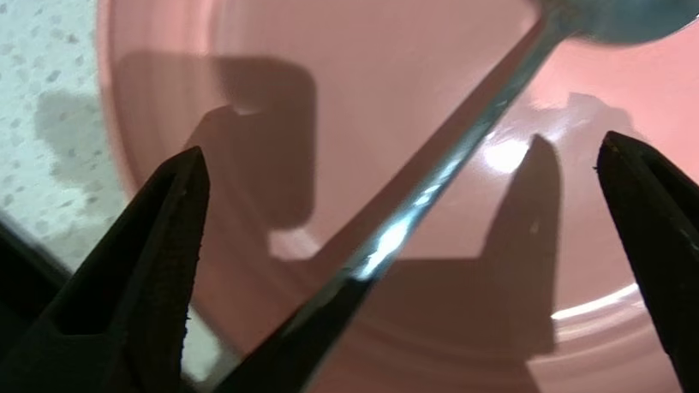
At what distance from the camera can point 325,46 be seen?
144mm

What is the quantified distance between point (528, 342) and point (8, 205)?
5.93 inches

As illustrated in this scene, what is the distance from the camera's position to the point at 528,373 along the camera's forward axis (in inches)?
5.79

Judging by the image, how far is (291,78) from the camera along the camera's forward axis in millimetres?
146

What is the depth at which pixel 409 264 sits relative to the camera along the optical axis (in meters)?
0.150

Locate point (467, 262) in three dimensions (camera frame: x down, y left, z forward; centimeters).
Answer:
(1.8, -3.1, 15.0)

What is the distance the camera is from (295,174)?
0.489 feet

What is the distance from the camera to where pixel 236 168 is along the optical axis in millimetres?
148

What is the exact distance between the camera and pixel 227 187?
0.483 ft

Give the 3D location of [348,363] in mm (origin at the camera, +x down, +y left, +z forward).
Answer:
(42, 1, 142)

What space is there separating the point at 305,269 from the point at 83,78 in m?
0.082

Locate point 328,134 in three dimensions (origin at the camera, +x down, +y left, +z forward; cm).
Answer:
(-1.6, 0.6, 14.7)

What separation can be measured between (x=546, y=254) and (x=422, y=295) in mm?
35

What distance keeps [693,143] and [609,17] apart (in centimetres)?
4.3

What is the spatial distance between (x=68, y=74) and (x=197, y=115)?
4.3 cm

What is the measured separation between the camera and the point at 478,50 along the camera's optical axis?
0.468ft

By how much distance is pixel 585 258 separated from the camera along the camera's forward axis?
0.149m

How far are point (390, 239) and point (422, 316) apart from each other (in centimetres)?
2.7
